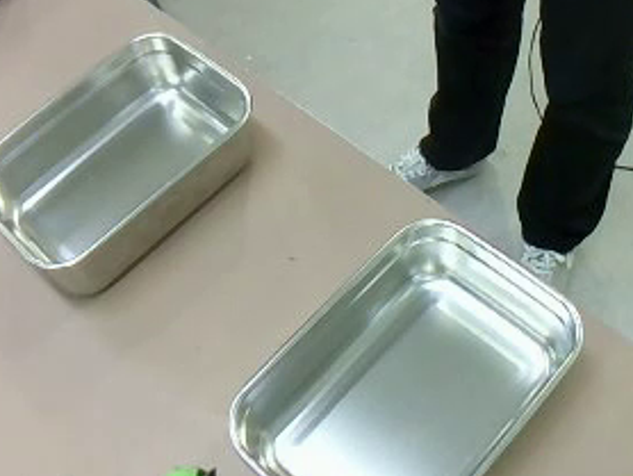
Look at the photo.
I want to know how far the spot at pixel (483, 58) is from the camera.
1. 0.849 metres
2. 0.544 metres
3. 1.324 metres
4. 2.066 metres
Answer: 3
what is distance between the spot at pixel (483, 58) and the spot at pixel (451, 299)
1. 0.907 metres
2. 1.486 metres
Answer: 1
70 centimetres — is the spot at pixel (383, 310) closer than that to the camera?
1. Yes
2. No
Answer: 1
